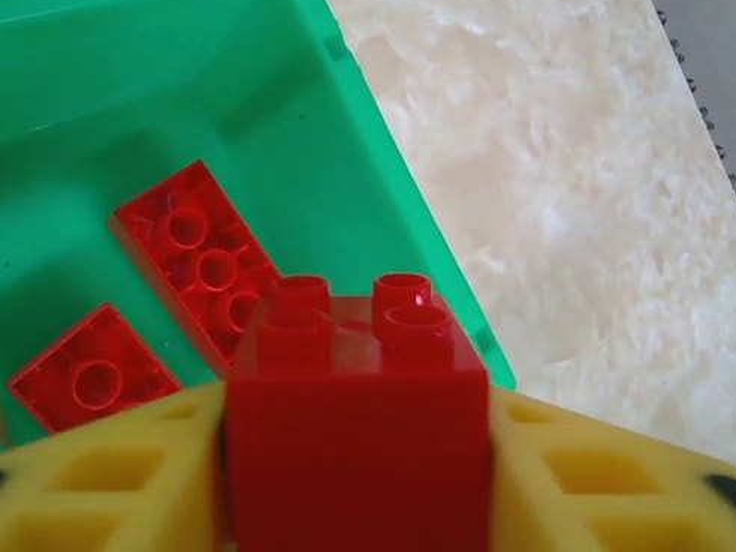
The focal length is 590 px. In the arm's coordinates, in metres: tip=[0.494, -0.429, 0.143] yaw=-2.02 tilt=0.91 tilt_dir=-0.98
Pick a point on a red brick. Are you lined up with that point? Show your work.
Red brick: pixel (356, 380)
Going straight down, the gripper lands at: (354, 412)
Gap right in the image ≈ -0.015 m
Gap up in the image ≈ 0.005 m
Image right, in the arm's axes = (cos(yaw), sin(yaw)) = (cos(-2.02), sin(-2.02)) = (-0.434, -0.901)
Image up, in the arm's axes = (-sin(yaw), cos(yaw)) = (0.901, -0.434)
Move = gap right · image right + gap up · image up = -0.015 · (-0.434, -0.901) + 0.005 · (0.901, -0.434) = (0.011, 0.011) m
Target = tip + move = (0.494, -0.429) + (0.011, 0.011) = (0.505, -0.418) m
Distance to move = √(0.011² + 0.011²) = 0.016 m
Lined up (within 0.02 m)? 0.016 < 0.02, so yes
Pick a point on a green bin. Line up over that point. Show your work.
Green bin: pixel (92, 44)
Going straight down, the gripper lands at: (354, 412)
Gap right in the image ≈ -0.040 m
Gap up in the image ≈ 0.083 m
Image right, in the arm's axes = (cos(yaw), sin(yaw)) = (cos(-2.02), sin(-2.02)) = (-0.434, -0.901)
Image up, in the arm's axes = (-sin(yaw), cos(yaw)) = (0.901, -0.434)
Move = gap right · image right + gap up · image up = -0.040 · (-0.434, -0.901) + 0.083 · (0.901, -0.434) = (0.092, 0.000) m
Target = tip + move = (0.494, -0.429) + (0.092, 0.000) = (0.586, -0.429) m
Distance to move = √(0.092² + 0.000²) = 0.092 m
Lined up before moving (within 0.02 m)? 0.092 ≥ 0.02, so no
